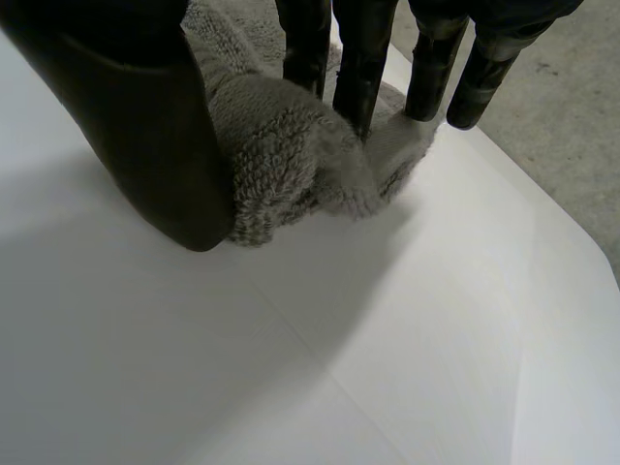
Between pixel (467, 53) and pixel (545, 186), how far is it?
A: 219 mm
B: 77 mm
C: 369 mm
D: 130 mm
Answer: A: 219 mm
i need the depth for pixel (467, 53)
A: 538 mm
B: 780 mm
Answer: A: 538 mm
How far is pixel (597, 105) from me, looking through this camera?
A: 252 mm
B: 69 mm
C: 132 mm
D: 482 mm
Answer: D: 482 mm
